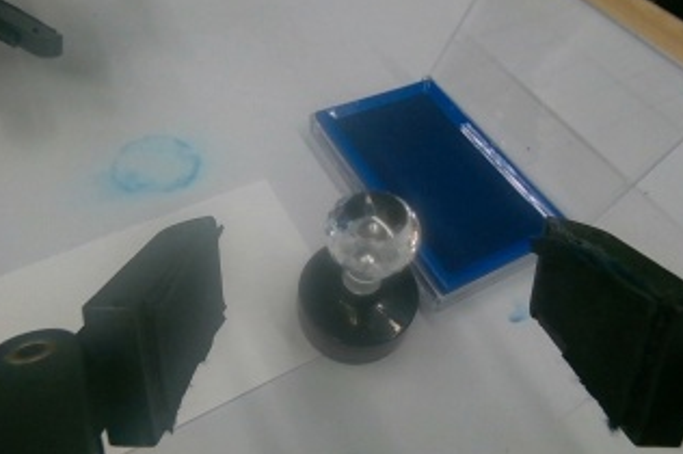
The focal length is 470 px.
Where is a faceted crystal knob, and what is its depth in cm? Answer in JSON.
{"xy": [370, 223], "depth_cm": 16.4}
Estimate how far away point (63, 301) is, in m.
0.215
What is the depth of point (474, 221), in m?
0.242
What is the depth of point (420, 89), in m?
0.298
